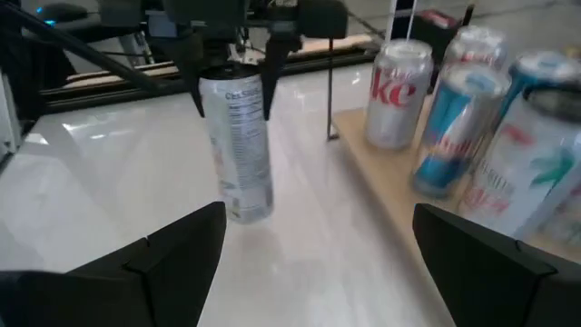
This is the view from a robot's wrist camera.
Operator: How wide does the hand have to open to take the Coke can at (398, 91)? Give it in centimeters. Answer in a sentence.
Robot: It's about 6.0 centimetres across.
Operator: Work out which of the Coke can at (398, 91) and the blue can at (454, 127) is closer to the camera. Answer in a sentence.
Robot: The blue can is the nearer one.
